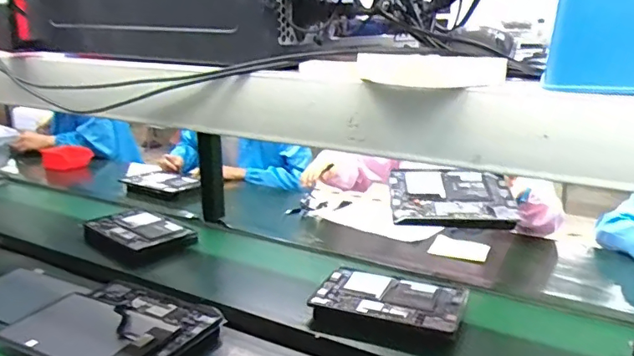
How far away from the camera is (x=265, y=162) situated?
187.0cm

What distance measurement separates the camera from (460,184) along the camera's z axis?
110.9 cm

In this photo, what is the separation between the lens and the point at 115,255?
126.6 cm

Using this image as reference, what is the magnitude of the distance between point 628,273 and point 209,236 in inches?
38.61

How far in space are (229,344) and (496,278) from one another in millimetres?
742

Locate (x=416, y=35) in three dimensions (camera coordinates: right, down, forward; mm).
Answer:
(75, -107, 393)

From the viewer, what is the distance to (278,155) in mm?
1751

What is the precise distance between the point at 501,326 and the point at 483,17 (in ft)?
2.070

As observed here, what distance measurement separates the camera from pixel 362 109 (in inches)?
13.60

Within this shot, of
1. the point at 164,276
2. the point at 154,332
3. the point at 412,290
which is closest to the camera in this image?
the point at 154,332

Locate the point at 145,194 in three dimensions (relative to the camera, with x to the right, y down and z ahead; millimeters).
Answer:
(-555, 53, 1706)

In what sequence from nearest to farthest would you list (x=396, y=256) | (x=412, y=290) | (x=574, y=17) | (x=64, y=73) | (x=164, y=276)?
(x=574, y=17), (x=64, y=73), (x=412, y=290), (x=164, y=276), (x=396, y=256)

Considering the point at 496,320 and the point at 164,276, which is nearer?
the point at 496,320

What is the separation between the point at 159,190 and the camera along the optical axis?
1702 millimetres

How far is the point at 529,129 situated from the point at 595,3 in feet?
0.244

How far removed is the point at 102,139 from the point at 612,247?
1758 millimetres

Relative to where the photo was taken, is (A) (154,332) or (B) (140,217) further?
(B) (140,217)

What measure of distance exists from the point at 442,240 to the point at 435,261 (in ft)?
0.288

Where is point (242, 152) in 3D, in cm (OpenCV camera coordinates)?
(-25.5, -8.8, 181.2)

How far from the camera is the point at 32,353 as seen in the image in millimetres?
808

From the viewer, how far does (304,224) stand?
147.6 centimetres

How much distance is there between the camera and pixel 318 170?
1421mm

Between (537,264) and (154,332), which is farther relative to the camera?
(537,264)
